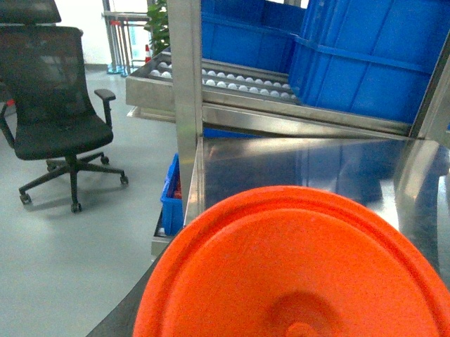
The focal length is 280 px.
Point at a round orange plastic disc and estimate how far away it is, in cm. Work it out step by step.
Location: (246, 289)
Edges: (159, 261), (426, 261)
Apparent size = 426 - 159 = 267 px
Physical size: about 7.7 cm
Distance = focal length * physical size / apparent size = 280 * 7.7 / 267 = 8.1 cm
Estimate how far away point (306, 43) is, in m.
0.816
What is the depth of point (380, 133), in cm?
75.4
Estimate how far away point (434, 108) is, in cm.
69.6
